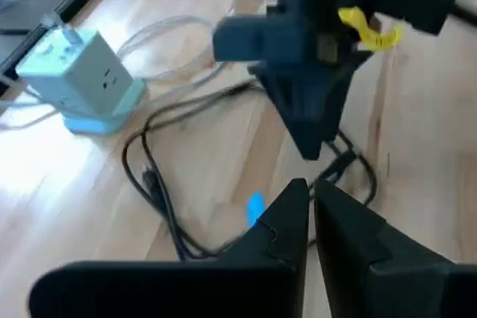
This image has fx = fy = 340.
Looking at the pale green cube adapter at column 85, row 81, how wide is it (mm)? 115 mm
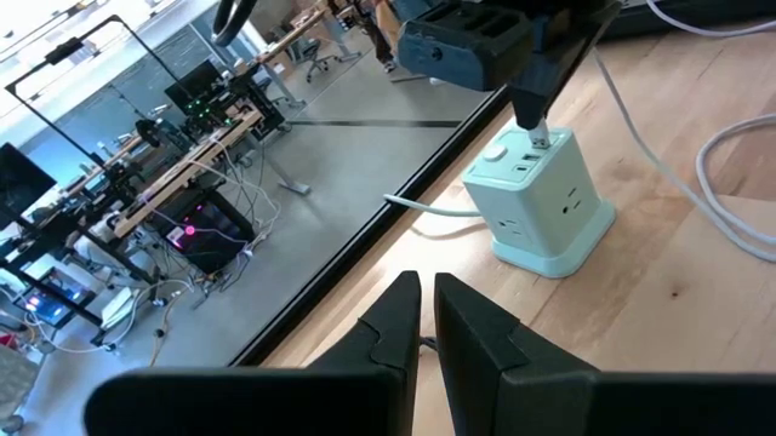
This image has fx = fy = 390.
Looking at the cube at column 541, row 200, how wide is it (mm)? 84 mm
